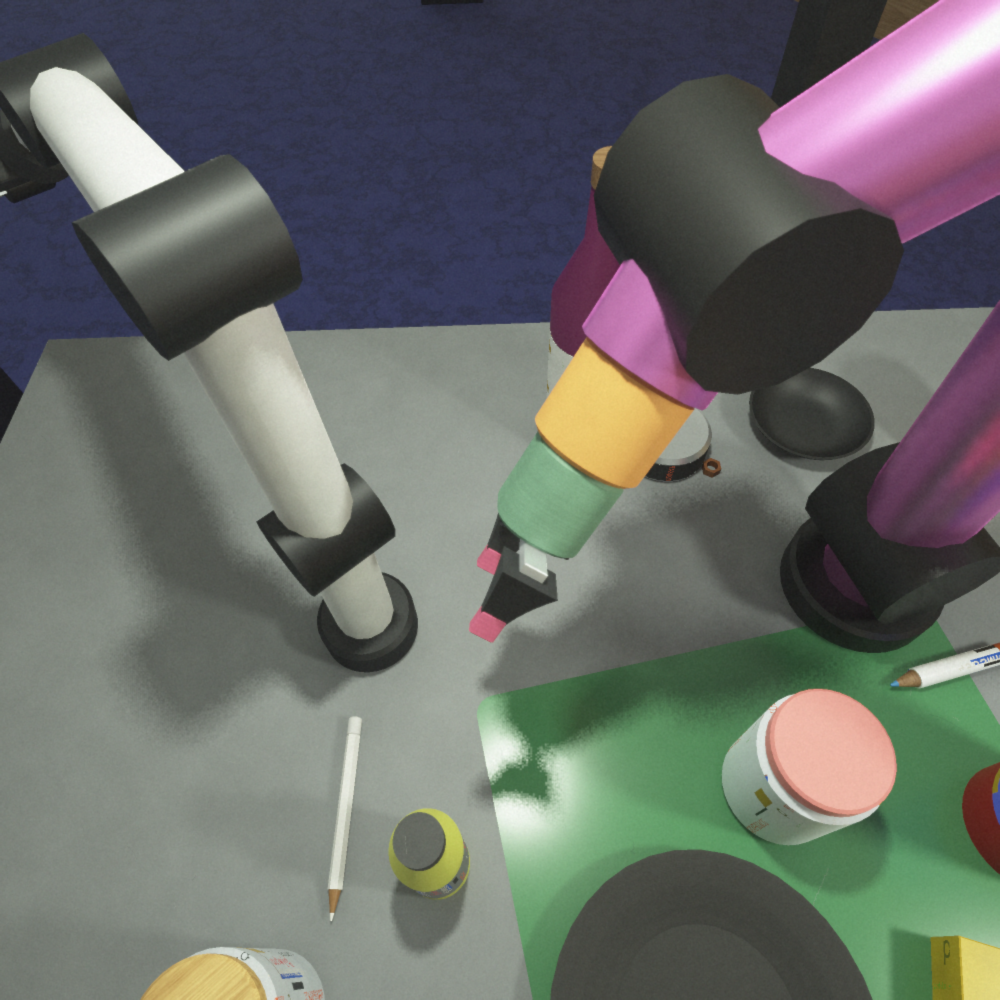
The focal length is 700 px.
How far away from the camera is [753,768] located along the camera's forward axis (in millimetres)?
458

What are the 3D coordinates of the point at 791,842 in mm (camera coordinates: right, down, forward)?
(205, 241, 492)

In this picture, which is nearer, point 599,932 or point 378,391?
point 599,932

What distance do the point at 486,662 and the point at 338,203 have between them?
203.5cm

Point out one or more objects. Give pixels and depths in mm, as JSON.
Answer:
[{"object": "bowl", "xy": [813, 415], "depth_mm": 722}, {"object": "jar", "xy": [809, 768], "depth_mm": 425}]

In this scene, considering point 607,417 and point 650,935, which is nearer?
point 607,417

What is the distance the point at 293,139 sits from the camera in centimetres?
244.4

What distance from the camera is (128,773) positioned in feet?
1.794

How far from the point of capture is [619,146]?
32.1cm

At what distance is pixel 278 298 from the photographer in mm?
319

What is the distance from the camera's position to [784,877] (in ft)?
1.632

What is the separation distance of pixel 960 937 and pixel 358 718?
43.3 centimetres

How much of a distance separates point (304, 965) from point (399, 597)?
0.261 m

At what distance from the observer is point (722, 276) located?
0.268m

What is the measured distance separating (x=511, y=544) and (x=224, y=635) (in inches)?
12.51

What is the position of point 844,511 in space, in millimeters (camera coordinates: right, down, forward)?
(262, 9, 530)

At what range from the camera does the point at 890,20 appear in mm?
2674

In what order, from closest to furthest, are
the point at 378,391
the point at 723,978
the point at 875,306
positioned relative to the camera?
the point at 875,306, the point at 723,978, the point at 378,391
